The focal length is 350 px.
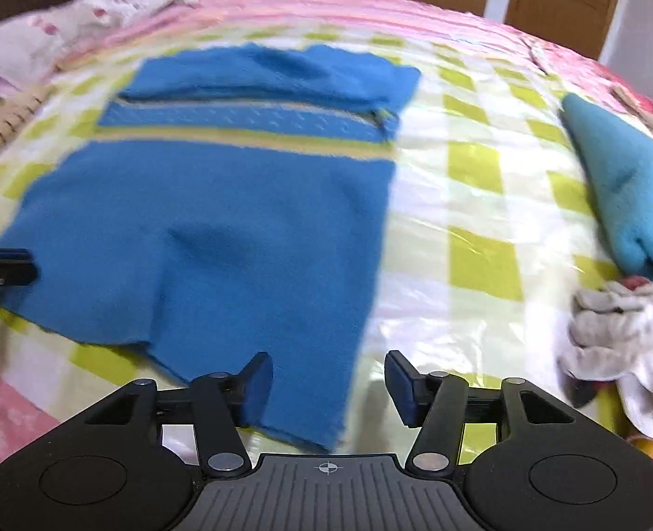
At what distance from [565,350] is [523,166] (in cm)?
19.6

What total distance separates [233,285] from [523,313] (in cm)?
18.0

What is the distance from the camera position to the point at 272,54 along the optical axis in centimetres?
35.2

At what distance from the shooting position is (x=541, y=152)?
313 mm

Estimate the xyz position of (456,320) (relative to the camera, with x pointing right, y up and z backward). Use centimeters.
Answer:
(7.7, -3.2, -19.5)

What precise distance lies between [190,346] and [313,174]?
0.152 meters

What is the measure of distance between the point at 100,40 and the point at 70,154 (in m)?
0.579

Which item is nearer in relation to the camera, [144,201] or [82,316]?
[82,316]

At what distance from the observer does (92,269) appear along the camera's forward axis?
0.655 ft

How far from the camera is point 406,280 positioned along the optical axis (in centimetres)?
21.0

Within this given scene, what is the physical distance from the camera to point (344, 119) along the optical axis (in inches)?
12.05

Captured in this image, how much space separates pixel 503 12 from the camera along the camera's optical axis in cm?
188.3

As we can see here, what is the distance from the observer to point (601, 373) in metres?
0.145

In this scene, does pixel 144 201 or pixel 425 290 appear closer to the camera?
pixel 425 290

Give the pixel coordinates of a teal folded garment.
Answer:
(633, 185)

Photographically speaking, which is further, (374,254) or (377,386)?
(374,254)

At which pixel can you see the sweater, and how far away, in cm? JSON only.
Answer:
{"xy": [215, 231], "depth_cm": 20.9}

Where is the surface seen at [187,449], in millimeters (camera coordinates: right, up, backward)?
(-62, -81, -131)

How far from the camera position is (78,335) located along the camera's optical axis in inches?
7.03
